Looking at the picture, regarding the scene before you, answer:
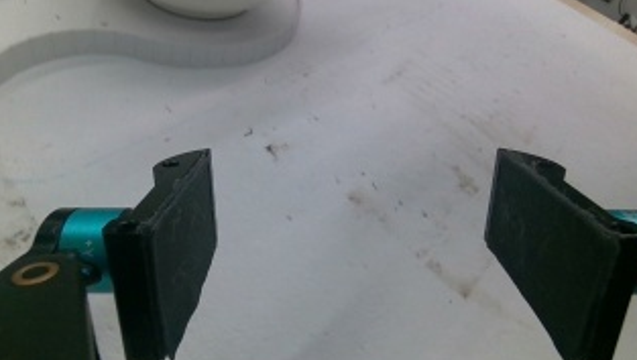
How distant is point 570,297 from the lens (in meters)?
0.081

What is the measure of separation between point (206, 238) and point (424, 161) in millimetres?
187

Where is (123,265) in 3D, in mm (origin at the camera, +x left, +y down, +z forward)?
(33, 14, 74)

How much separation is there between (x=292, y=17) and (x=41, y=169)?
0.192 meters

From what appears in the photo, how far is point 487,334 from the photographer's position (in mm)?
200

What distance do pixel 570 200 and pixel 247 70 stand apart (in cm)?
22.4

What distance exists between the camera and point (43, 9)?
239 millimetres

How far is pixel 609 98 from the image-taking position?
399 millimetres

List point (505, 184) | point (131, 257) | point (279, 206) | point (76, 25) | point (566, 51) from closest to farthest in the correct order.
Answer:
point (131, 257), point (505, 184), point (279, 206), point (76, 25), point (566, 51)

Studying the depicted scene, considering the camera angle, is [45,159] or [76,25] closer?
[45,159]

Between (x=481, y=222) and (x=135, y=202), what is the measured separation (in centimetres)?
17.9

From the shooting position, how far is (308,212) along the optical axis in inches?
8.48

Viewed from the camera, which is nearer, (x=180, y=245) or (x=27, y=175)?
(x=180, y=245)

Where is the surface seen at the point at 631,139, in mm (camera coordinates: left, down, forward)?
(-256, -33, 361)

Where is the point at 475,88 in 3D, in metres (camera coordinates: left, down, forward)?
(-0.121, -0.071, 0.342)

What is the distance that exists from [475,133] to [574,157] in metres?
0.081

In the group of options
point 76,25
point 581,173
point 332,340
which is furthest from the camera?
point 581,173

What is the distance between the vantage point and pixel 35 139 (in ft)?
0.651

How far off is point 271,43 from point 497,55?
217 millimetres

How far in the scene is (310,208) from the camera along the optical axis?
0.217 meters

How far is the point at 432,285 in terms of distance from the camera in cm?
20.8

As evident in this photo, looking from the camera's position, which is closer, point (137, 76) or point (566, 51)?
point (137, 76)

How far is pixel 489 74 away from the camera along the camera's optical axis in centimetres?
36.3
